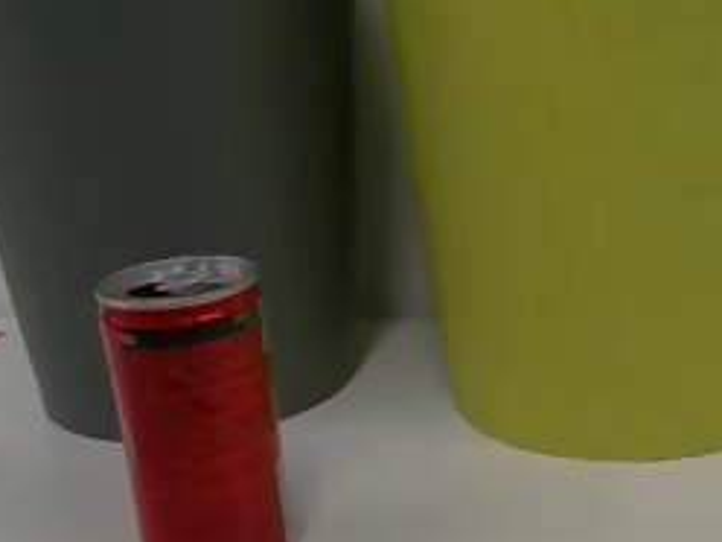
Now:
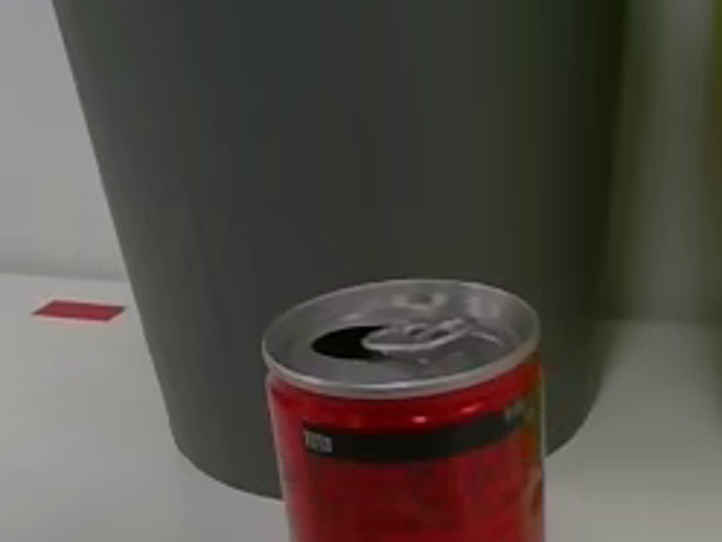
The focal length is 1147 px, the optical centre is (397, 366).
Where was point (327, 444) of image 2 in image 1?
[132, 340]
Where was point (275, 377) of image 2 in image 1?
[103, 307]
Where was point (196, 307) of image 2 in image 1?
[59, 304]
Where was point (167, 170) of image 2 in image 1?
[35, 207]
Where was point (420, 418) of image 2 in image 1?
[185, 320]
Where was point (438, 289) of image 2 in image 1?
[201, 262]
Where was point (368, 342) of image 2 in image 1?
[158, 287]
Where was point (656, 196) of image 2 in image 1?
[405, 228]
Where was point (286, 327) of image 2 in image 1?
[111, 284]
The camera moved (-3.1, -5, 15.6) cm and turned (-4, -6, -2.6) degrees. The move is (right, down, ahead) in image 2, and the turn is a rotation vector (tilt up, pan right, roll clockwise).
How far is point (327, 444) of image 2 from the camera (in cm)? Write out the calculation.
Same point in image 1: (132, 340)
Lens distortion: small
Corrected for the turn = (132, 340) rotated by (4, 6, 2.6) degrees = (258, 252)
Disparity in y = 252 - 444 = -192 px
Pixels from centre = 252 - 366 = -114 px
Depth = (focal length * move down - pixels from centre * move ahead) / disparity = (1147 * (-5) - (-114) * 15.6) / (-192) = (-5735 - (-1778.4)) / (-192) = -3956.6 / (-192) = 20.6 cm
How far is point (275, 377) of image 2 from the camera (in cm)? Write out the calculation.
Same point in image 1: (103, 307)
Lens distortion: small
Corrected for the turn = (103, 307) rotated by (4, 6, 2.6) degrees = (231, 218)
Disparity in y = 218 - 377 = -159 px
Pixels from centre = 218 - 366 = -148 px
Depth = (focal length * move down - pixels from centre * move ahead) / disparity = (1147 * (-5) - (-148) * 15.6) / (-159) = (-5735 - (-2308.8)) / (-159) = -3426.2 / (-159) = 21.5 cm
